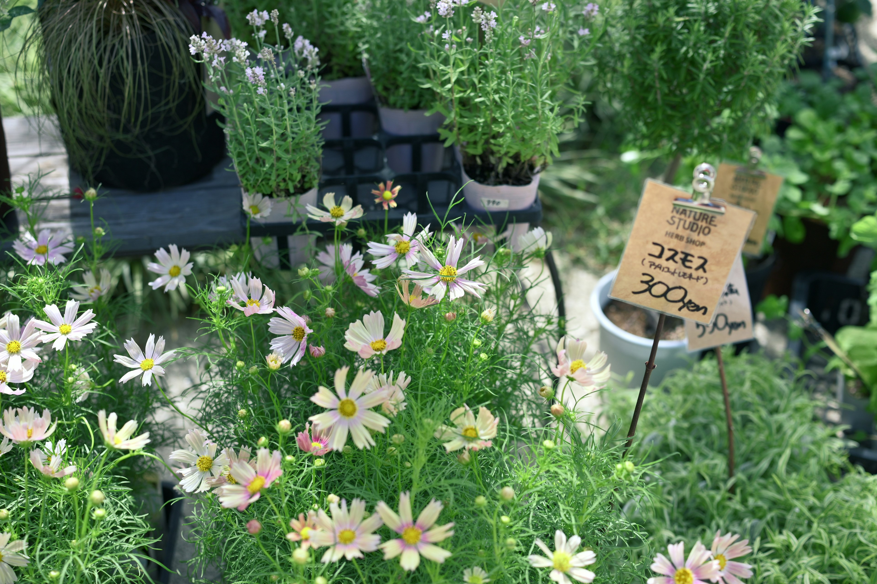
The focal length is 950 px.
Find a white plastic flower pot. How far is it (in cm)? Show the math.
Position in the image: (634, 344)
Opposite edges: (591, 305), (666, 372)
Size in pixels = sqrt((666 - 591)**2 + (372 - 305)**2) = 101 px
Actual size ~ 13.1 cm
Depth = focal length * actual size / size in pixels = 950 * 13.1 / 101 = 123.2 cm
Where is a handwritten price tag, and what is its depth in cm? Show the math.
Position in the image: (680, 255)
Opposite edges: (639, 306), (725, 206)
Size in pixels = sqrt((725 - 639)**2 + (306 - 206)**2) = 132 px
Actual size ~ 12.0 cm
Depth = focal length * actual size / size in pixels = 950 * 12.0 / 132 = 86.4 cm
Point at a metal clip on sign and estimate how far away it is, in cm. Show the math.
Position in the image: (703, 189)
Opposite edges: (698, 210), (706, 163)
Size in pixels = sqrt((706 - 698)**2 + (210 - 163)**2) = 48 px
Actual size ~ 4.4 cm
Depth = focal length * actual size / size in pixels = 950 * 4.4 / 48 = 87.1 cm
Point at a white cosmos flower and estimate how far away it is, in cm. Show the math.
Position in the image: (349, 410)
Opposite edges: (340, 449), (349, 368)
Size in pixels = sqrt((349 - 340)**2 + (449 - 368)**2) = 81 px
Actual size ~ 5.7 cm
Depth = focal length * actual size / size in pixels = 950 * 5.7 / 81 = 66.9 cm
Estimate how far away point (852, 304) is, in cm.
134.4
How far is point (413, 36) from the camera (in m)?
0.939
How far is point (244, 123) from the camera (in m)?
0.836
